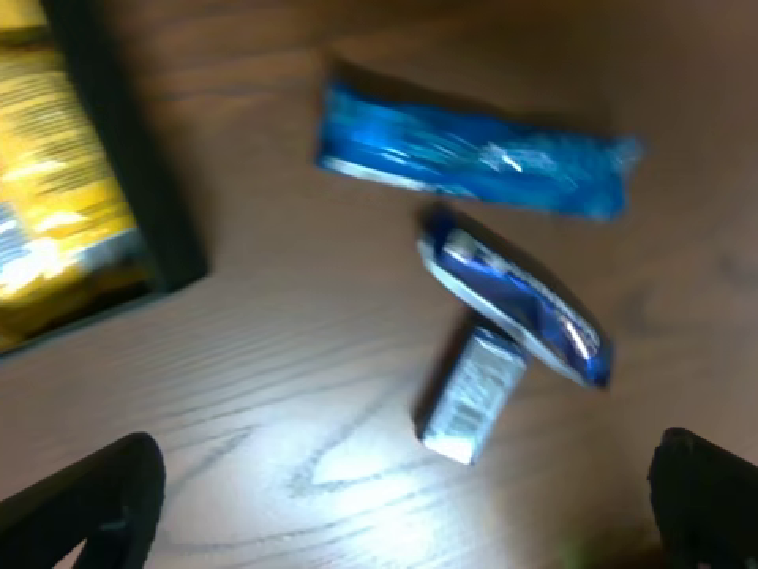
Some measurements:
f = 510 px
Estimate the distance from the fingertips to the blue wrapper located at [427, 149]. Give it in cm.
20.0 centimeters

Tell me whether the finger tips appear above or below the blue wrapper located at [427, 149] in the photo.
below

